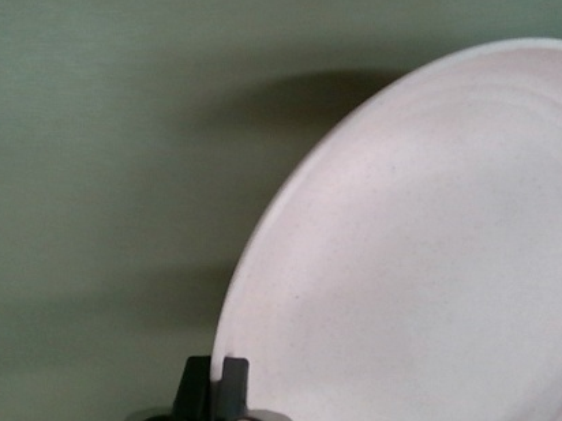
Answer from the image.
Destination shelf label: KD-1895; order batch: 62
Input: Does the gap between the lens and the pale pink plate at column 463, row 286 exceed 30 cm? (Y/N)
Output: N
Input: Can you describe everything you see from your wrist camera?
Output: A large, round, pale pinkish-white plate with fine specks fills the right side of the view. Its rim is between the dark fingers of my gripper at the bottom. Behind it is a plain grey-green surface with soft shadows.
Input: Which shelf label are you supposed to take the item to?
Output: The destination shelf label is KD-1895.
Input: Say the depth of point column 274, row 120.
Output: 20.0 cm
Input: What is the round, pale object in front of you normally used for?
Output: It is normally used for serving or holding food.
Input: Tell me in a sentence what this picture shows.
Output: It shows a pale, speckled plate with its edge between two black gripper fingers, against a plain grey-green surface.
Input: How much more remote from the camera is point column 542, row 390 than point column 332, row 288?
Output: 3.2 cm
